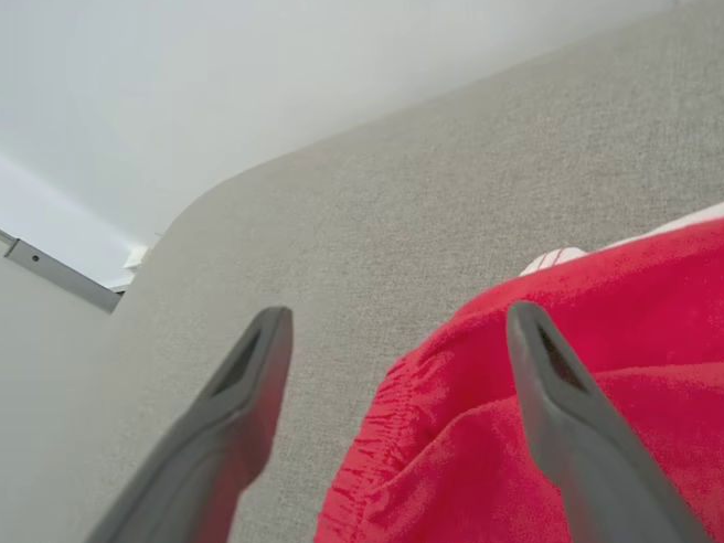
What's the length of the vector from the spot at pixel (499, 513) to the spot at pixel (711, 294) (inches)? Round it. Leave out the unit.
3
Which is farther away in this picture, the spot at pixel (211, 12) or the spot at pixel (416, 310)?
spot at pixel (211, 12)
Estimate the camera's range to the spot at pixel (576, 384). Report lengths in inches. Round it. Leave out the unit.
3
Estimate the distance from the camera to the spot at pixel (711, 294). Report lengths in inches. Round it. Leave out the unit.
5
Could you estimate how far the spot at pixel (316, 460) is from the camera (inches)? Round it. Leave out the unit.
9
